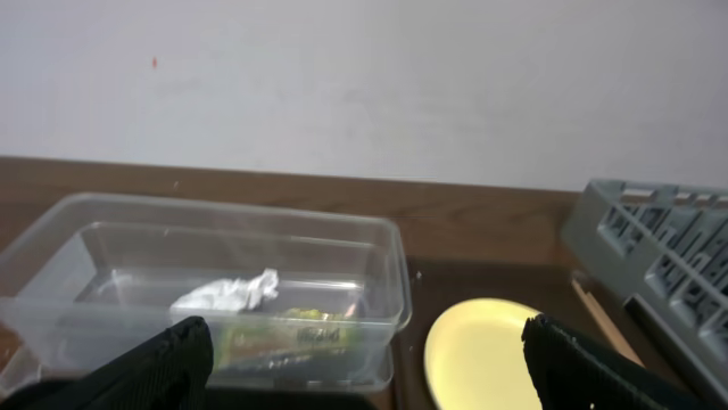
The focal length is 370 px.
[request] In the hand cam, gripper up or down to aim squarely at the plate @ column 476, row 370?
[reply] down
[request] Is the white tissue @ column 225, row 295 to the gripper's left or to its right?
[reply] left
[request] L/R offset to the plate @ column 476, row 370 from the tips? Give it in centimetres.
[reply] right: 10.7
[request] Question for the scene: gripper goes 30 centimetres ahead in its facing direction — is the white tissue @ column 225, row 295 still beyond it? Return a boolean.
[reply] false
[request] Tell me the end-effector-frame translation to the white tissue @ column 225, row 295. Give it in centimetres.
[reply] left: 13.4, down: 15.9 and forward: 20.6
